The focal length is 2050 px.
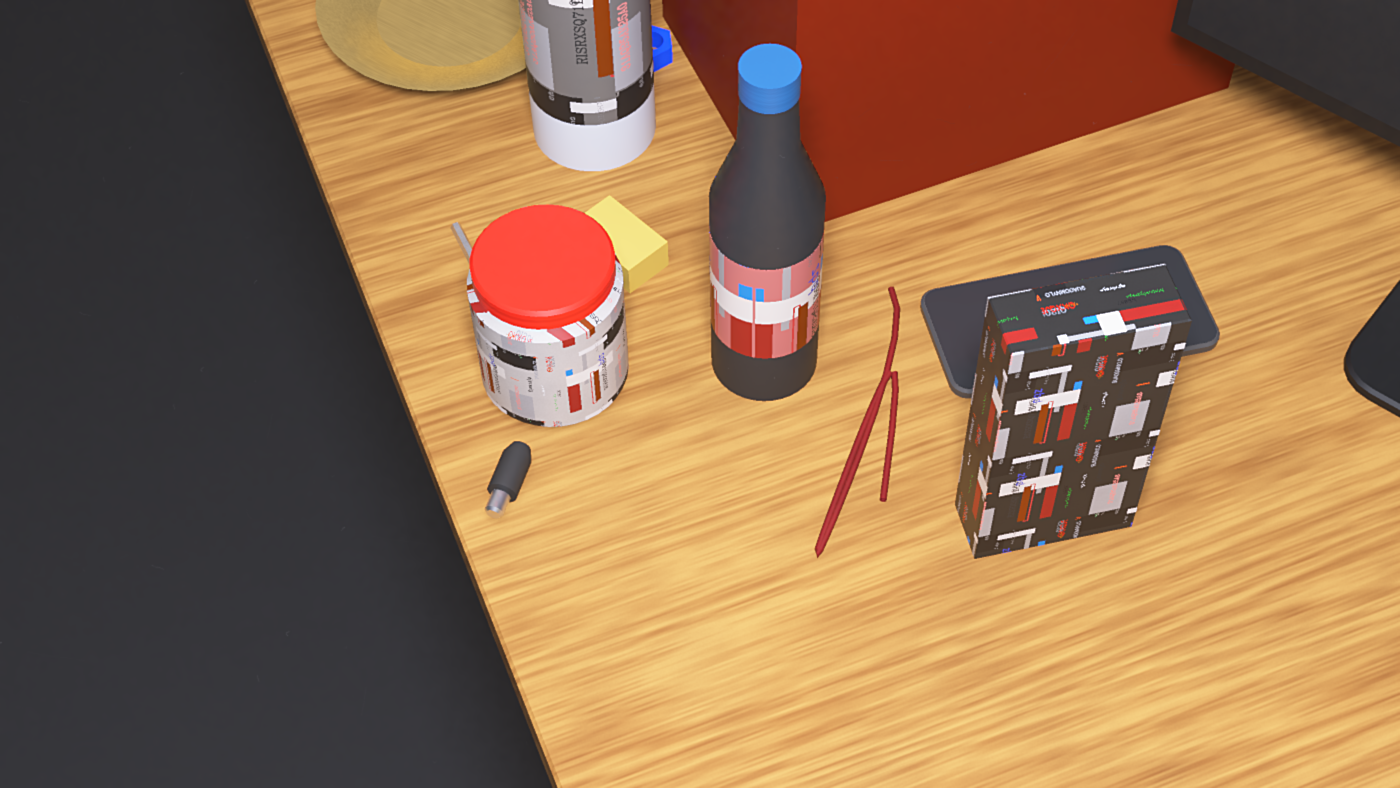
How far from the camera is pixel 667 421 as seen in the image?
3.725 ft

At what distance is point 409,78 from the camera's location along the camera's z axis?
4.174 feet

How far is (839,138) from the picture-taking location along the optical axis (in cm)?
116.4

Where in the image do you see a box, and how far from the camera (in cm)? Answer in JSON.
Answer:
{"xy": [1068, 408], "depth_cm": 98.2}

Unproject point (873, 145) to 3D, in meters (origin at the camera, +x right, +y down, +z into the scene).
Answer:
(0.100, -0.143, 1.181)

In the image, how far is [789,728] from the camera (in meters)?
1.024

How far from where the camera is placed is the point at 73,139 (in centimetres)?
218.6

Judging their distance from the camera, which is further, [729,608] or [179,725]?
[179,725]

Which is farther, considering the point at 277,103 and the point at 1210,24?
the point at 277,103

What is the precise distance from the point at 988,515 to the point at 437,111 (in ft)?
1.490

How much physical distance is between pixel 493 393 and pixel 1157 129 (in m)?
0.447

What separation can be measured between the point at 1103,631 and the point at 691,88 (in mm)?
444

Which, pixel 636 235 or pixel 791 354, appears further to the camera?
pixel 636 235

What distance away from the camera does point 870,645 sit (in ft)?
3.449

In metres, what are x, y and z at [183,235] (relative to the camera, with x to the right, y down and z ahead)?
(-0.531, -0.163, 2.105)

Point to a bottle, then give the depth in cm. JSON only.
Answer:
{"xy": [766, 238], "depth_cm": 103.0}

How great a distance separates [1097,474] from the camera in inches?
40.87

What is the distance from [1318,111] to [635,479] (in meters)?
0.496

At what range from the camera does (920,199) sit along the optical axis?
4.031 ft
